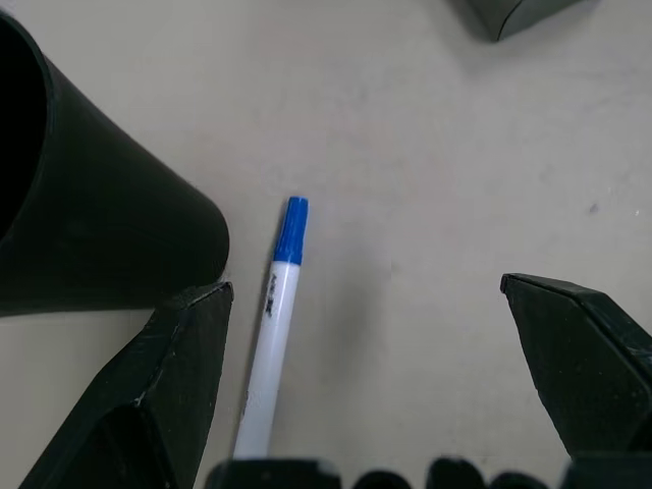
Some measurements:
what is distance of the spot at pixel (637, 389) to the camera
Use meters. Roughly is fine.
Answer:
0.06
What is the direct line distance between the spot at pixel (595, 295) and the spot at pixel (637, 389) in meters? Roughly is fine.
Answer:
0.02
in the picture how much farther away the spot at pixel (600, 175) is than the spot at pixel (595, 295)
Use meters. Roughly is fine.
Answer:
0.10
Tell me if the spot at pixel (486, 263) is nearer to the camera than 0.1 meters. True or false?
Answer:
False
From where this photo was taken, how far away is the spot at pixel (269, 323) in meters? Roughly is fine.
Answer:
0.18
